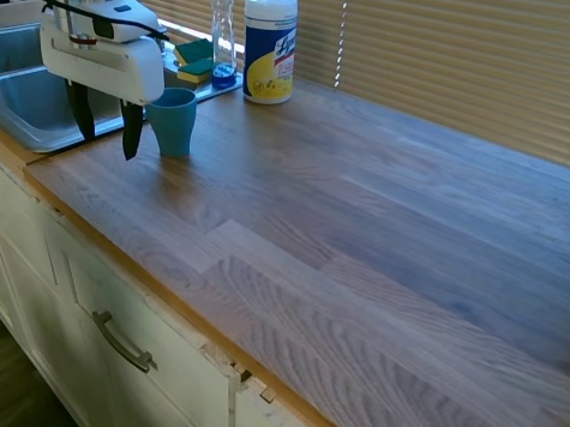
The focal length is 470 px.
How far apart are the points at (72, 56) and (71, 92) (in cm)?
6.4
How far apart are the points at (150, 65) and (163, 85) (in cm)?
3.4
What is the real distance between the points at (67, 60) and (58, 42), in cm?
2.7
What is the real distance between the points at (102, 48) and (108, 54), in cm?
1.0
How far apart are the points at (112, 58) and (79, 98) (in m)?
0.115
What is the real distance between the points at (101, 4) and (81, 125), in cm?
20.2
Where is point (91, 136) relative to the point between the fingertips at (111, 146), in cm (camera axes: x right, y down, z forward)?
-3.3, -1.7, 1.7
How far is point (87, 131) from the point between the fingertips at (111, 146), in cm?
4.4
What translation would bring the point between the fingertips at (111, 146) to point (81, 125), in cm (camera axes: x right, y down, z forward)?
-4.3, -3.1, 0.1
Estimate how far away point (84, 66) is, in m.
0.606
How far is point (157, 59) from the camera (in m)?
0.562
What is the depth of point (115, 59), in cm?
56.8
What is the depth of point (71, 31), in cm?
55.4
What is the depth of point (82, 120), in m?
0.674
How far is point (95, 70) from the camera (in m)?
0.596
